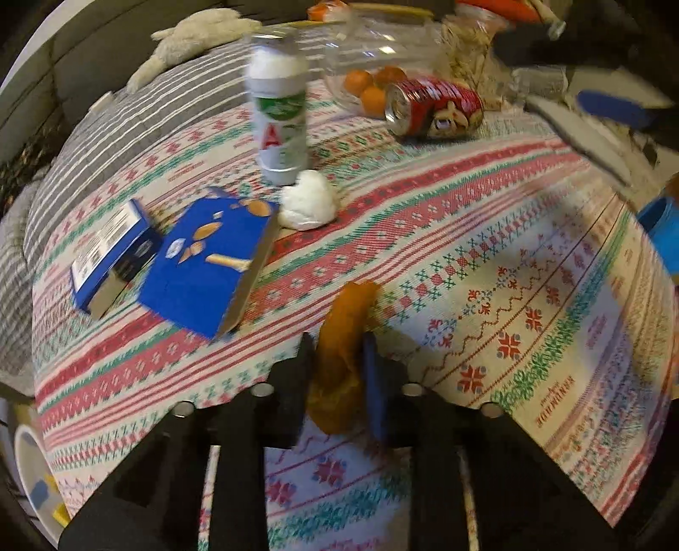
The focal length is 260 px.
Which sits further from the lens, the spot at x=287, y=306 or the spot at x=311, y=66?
spot at x=311, y=66
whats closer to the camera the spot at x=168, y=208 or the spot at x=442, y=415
spot at x=442, y=415
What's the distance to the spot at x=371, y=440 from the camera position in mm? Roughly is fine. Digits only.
106
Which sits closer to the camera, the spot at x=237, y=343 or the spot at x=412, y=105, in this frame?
spot at x=237, y=343
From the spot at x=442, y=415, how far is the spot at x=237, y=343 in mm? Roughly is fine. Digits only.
107
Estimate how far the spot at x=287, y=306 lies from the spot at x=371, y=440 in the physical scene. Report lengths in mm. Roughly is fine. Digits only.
82
